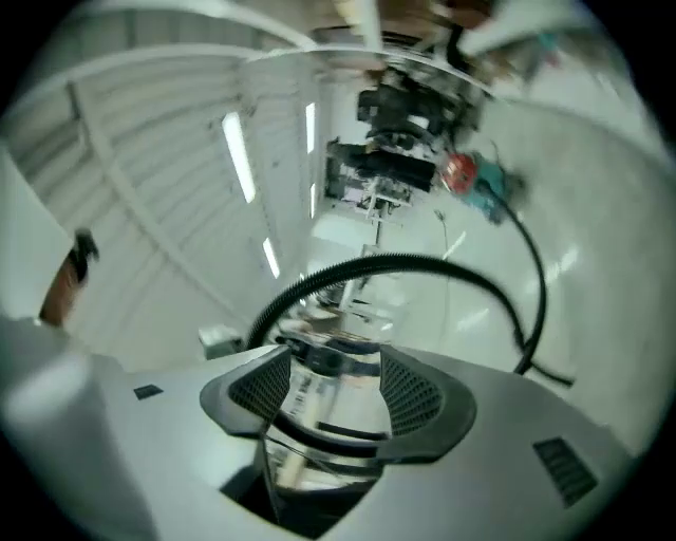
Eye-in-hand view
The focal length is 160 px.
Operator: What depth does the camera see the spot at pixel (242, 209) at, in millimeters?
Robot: 2511mm.
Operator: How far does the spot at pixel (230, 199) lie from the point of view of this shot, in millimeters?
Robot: 2154mm.
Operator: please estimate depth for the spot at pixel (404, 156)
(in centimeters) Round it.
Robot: 159cm.
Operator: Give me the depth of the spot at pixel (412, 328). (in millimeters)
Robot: 1605mm.
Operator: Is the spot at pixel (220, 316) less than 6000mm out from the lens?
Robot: Yep.
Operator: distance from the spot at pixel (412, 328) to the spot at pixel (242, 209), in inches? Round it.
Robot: 124in.
